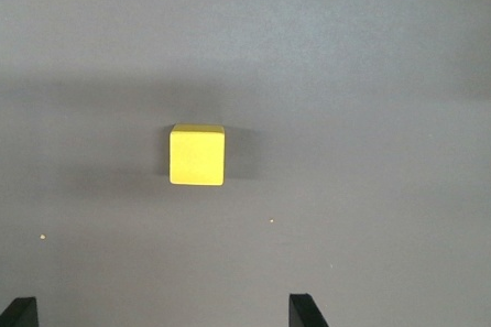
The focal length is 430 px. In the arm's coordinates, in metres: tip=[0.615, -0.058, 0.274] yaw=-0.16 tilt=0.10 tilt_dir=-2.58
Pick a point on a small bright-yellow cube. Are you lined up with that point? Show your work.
Small bright-yellow cube: at (195, 143)
Where the gripper would land: (196, 167)
Offset right in the image ≈ -0.001 m
Offset up in the image ≈ 0.022 m
Image right, in the arm's axes = (cos(yaw), sin(yaw)) = (cos(-0.16), sin(-0.16)) = (0.987, -0.159)
Image up, in the arm's axes = (-sin(yaw), cos(yaw)) = (0.159, 0.987)
Move = offset right * image right + offset up * image up = -0.001 * (0.987, -0.159) + 0.022 * (0.159, 0.987) = (0.003, 0.022) m
Target = tip + move = (0.615, -0.058) + (0.003, 0.022) = (0.618, -0.036) m
Distance to move = sqrt(0.003^2 + 0.022^2) = 0.022 m
Lined up (within 0.02 m)? 0.022 >= 0.02, so no
